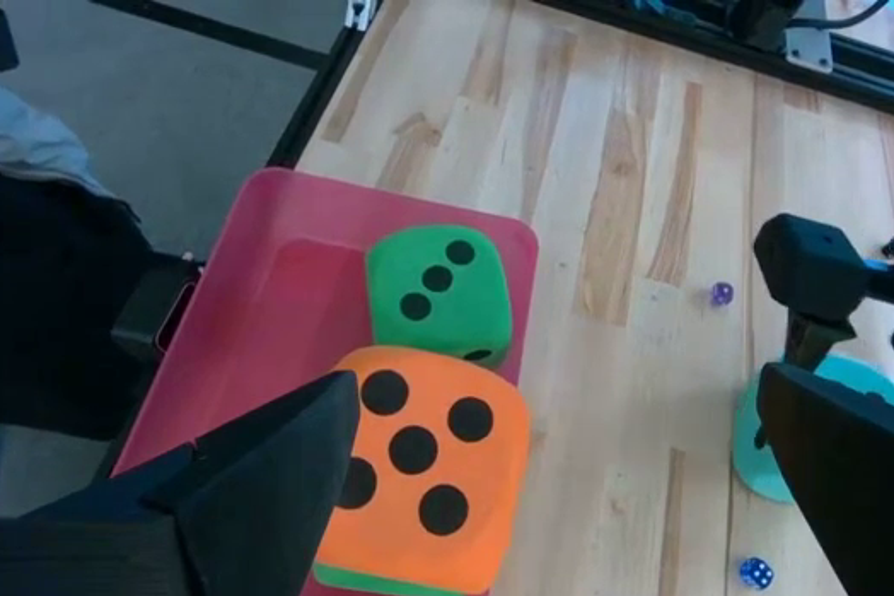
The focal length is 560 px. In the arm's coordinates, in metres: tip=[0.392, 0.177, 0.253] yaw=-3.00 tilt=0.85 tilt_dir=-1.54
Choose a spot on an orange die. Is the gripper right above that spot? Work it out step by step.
Orange die: pixel (422, 520)
Spot straight below the gripper: (515, 489)
Error right in the image ≈ -0.032 m
Error up in the image ≈ -0.011 m
Image right, in the arm's axes = (cos(yaw), sin(yaw)) = (cos(-3.00), sin(-3.00)) = (-0.990, -0.141)
Image up, in the arm's axes = (-sin(yaw), cos(yaw)) = (0.141, -0.990)
Move = error right * image right + error up * image up = -0.032 * (-0.990, -0.141) + (-0.011) * (0.141, -0.990) = (0.030, 0.015) m
Goal = tip + move = (0.392, 0.177) + (0.030, 0.015) = (0.422, 0.192) m
Length of the move = sqrt(0.030^2 + 0.015^2) = 0.034 m
Lined up (within 0.02 m)? 0.034 >= 0.02, so no
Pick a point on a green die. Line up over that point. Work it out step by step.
Green die: pixel (437, 279)
Spot straight below the gripper: (515, 489)
Error right in the image ≈ -0.037 m
Error up in the image ≈ 0.124 m
Image right, in the arm's axes = (cos(yaw), sin(yaw)) = (cos(-3.00), sin(-3.00)) = (-0.990, -0.141)
Image up, in the arm's axes = (-sin(yaw), cos(yaw)) = (0.141, -0.990)
Move = error right * image right + error up * image up = -0.037 * (-0.990, -0.141) + 0.124 * (0.141, -0.990) = (0.054, -0.118) m
Goal = tip + move = (0.392, 0.177) + (0.054, -0.118) = (0.446, 0.059) m
Length of the move = sqrt(0.054^2 + (-0.118)^2) = 0.130 m
Lined up already (within 0.02 m)? 0.130 >= 0.02, so no
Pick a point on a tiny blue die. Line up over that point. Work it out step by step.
Tiny blue die: pixel (754, 571)
Spot straight below the gripper: (515, 489)
Error right in the image ≈ 0.171 m
Error up in the image ≈ -0.020 m
Image right, in the arm's axes = (cos(yaw), sin(yaw)) = (cos(-3.00), sin(-3.00)) = (-0.990, -0.141)
Image up, in the arm's axes = (-sin(yaw), cos(yaw)) = (0.141, -0.990)
Move = error right * image right + error up * image up = 0.171 * (-0.990, -0.141) + (-0.020) * (0.141, -0.990) = (-0.172, -0.004) m
Goal = tip + move = (0.392, 0.177) + (-0.172, -0.004) = (0.220, 0.173) m
Length of the move = sqrt((-0.172)^2 + (-0.004)^2) = 0.172 m
Lined up already (within 0.02 m)? 0.172 >= 0.02, so no
